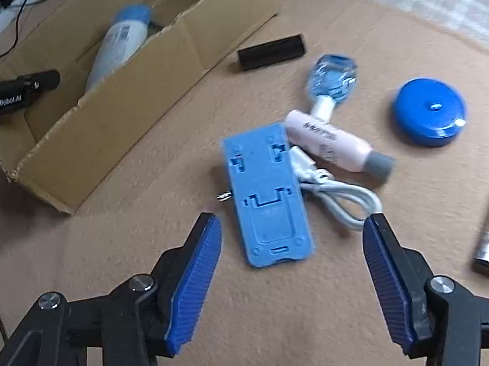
> Is a rightward sweep from the image centre the one that risks meeting the bottle @ (322,139)?
a. no
b. yes
b.
> Compared with panning left, does panning the camera right carry more or less chance of the box @ (49,142) blocking the middle of the view?
a. more
b. less
b.
> If the bottle @ (322,139) were pushed to the left in the image, would it end up nearer the photo's centre?
a. no
b. yes
b.
